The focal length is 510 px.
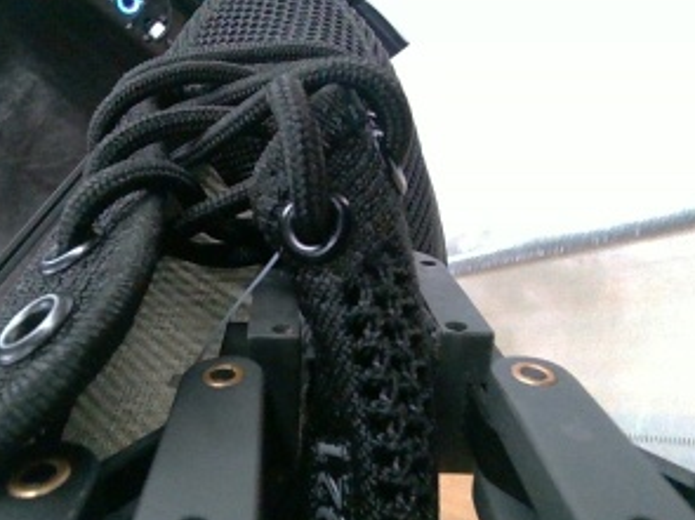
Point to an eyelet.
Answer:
(312, 231)

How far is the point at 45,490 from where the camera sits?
0.05 metres

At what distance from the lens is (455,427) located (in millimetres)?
81

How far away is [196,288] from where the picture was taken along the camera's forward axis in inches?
3.78

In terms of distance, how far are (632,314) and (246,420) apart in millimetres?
361

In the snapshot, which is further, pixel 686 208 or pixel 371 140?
pixel 686 208

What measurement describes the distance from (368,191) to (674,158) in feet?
1.38

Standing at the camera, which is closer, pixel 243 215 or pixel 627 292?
pixel 243 215

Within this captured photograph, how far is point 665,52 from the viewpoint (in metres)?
0.50

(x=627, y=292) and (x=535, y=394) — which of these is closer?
(x=535, y=394)

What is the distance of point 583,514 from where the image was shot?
0.05 metres

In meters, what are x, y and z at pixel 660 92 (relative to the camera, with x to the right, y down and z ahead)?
(0.273, -0.147, 0.473)

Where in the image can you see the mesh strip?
[359,370]

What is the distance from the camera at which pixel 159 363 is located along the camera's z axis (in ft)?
0.30

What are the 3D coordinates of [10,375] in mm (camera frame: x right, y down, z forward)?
(-42, 15, 61)

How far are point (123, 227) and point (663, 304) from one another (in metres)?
0.36

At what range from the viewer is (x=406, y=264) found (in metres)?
0.08

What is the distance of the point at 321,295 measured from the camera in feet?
0.25

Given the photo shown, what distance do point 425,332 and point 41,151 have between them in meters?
1.40
